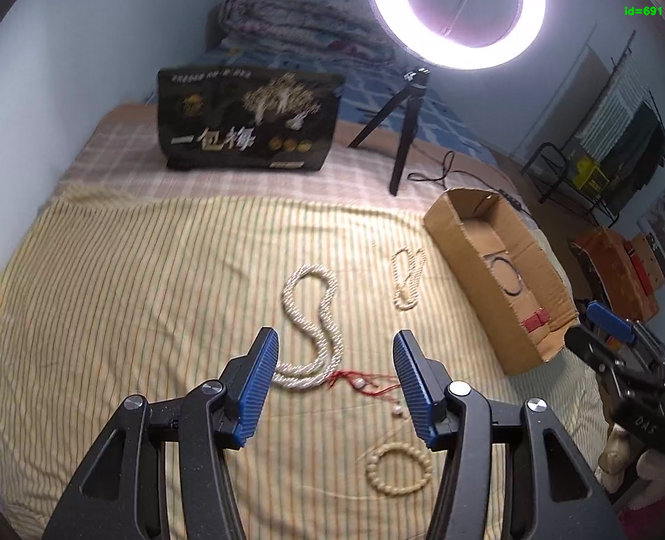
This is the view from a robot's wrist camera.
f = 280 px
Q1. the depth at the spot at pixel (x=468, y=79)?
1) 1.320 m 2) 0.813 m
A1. 1

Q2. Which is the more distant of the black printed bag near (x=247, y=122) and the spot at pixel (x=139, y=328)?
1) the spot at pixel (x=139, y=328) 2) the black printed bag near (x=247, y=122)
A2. 2

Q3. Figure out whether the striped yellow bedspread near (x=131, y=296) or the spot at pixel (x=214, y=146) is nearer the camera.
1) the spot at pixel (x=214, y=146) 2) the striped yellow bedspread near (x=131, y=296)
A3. 2

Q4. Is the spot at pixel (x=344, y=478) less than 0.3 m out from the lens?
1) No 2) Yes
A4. 2

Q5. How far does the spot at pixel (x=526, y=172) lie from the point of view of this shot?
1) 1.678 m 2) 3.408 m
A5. 1

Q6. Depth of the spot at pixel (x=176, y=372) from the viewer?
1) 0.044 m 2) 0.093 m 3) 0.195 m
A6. 3

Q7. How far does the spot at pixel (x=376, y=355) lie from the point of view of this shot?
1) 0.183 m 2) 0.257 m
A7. 2

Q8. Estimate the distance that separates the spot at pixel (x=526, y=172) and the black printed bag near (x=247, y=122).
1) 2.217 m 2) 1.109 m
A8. 1

